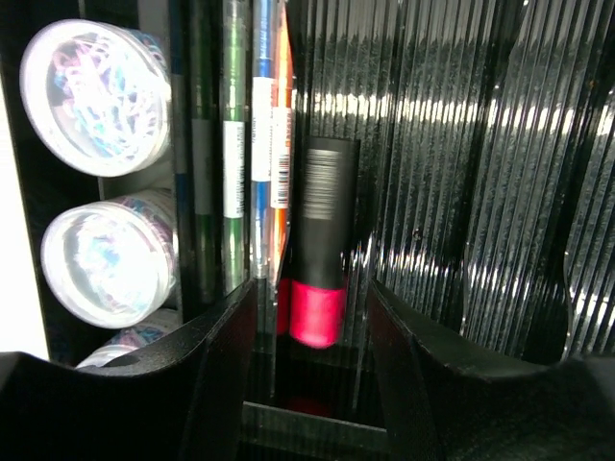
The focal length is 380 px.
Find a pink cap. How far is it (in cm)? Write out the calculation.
Location: (317, 309)
Edge pixels: (292, 312), (340, 320)
Size in the image = √((340 − 292)² + (320 − 312)²) = 49 px
Actual size ≈ 2.5 cm
Distance = focal length × actual size / size in the image = 380 × 2.5 / 49 = 19.4 cm
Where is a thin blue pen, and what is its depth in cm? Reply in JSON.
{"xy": [259, 172], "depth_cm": 18.7}
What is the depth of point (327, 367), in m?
0.209
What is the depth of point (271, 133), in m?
0.180
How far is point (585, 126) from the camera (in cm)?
15.7
